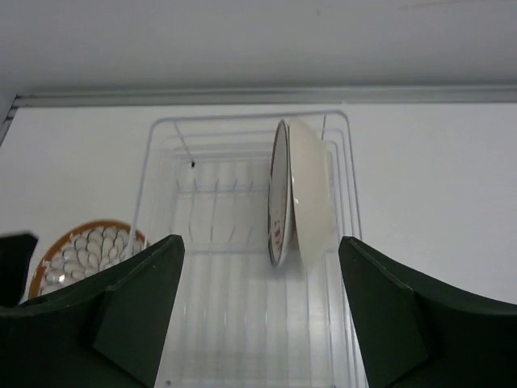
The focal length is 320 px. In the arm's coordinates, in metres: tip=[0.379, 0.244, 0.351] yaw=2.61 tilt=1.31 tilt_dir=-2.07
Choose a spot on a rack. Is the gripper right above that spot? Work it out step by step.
Rack: pixel (254, 323)
Going straight down, the gripper lands at: (286, 318)
Error right in the image ≈ -0.048 m
Error up in the image ≈ -0.006 m
Image right, in the arm's axes = (cos(yaw), sin(yaw)) = (cos(2.61), sin(2.61)) = (-0.862, 0.507)
Image up, in the arm's axes = (-sin(yaw), cos(yaw)) = (-0.507, -0.862)
Move = error right × image right + error up × image up = -0.048 × (-0.862, 0.507) + (-0.006) × (-0.507, -0.862) = (0.044, -0.019) m
Target = tip + move = (0.379, 0.244) + (0.044, -0.019) = (0.423, 0.225) m
Distance to move = √(0.044² + (-0.019)²) = 0.048 m
Lined up (within 0.02 m)? 0.048 ≥ 0.02, so no
